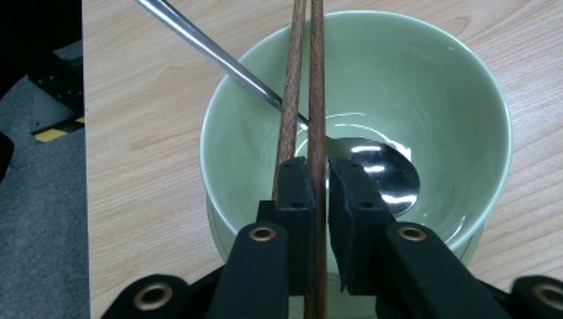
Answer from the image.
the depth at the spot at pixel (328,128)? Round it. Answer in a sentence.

I'd estimate 7 inches.

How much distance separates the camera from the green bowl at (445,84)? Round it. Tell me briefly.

Looks like 6 inches.

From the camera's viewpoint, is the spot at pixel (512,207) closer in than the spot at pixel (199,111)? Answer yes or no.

yes

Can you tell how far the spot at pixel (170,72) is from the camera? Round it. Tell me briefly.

10 inches.

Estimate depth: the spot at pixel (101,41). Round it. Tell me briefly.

Maybe 11 inches.

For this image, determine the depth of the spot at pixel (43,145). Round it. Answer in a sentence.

It's 44 inches away.

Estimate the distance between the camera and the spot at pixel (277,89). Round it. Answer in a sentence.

The camera is 7 inches from the spot at pixel (277,89).

